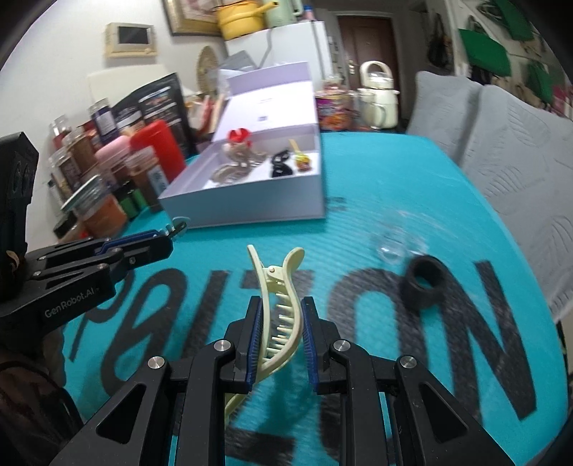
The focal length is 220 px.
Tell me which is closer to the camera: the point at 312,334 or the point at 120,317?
the point at 312,334

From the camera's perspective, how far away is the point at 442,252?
187 mm

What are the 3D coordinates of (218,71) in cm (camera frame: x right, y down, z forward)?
(-21.6, -59.7, 56.9)

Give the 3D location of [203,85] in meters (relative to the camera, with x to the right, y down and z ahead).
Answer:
(-0.282, -0.579, 0.612)

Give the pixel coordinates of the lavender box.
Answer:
(250, 208)

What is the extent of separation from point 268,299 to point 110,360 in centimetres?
21.1

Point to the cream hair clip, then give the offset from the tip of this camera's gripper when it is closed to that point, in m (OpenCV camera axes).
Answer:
(279,297), offset (-0.002, -0.009, -0.016)

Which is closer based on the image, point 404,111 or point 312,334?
point 312,334

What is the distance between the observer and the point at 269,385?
13.8cm

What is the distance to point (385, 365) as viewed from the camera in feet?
0.21

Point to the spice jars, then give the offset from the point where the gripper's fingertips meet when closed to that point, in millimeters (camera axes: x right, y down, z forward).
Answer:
(107, 168), offset (-404, -213, 240)

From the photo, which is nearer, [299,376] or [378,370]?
[378,370]

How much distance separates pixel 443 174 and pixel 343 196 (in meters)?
0.19

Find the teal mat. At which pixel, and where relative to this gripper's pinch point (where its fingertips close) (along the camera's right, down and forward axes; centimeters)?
(376, 222), offset (10.8, -6.2, 10.8)

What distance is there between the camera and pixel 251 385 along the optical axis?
0.06 m

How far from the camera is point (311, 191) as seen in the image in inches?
9.42

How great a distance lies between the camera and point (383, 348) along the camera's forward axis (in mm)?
140

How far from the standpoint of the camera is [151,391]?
0.05 m

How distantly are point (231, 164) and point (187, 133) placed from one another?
19.4cm

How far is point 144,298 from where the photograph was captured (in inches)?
8.71

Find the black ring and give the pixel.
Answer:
(425, 283)

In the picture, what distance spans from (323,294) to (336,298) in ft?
0.04
